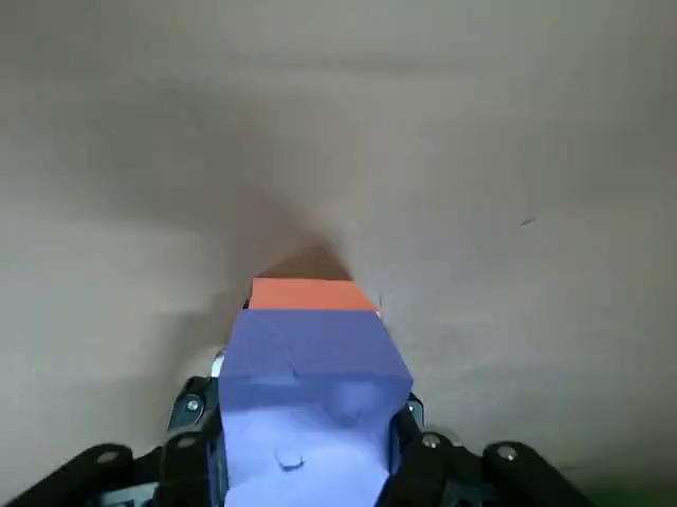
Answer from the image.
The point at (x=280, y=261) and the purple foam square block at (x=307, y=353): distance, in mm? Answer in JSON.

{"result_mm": 109}

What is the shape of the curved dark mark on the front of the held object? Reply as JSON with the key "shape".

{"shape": "crescent"}

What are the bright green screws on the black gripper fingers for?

The screws on the black gripper fingers are silvery, not bright green, and the photo doesn't show what they are for.

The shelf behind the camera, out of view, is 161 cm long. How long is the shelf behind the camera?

The shelf behind the camera is 161 cm long.

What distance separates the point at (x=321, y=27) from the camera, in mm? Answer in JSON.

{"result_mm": 217}

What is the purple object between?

The purple object is between the two black gripper fingers.

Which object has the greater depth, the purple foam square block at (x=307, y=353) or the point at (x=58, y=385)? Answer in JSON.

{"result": "point at (x=58, y=385)"}

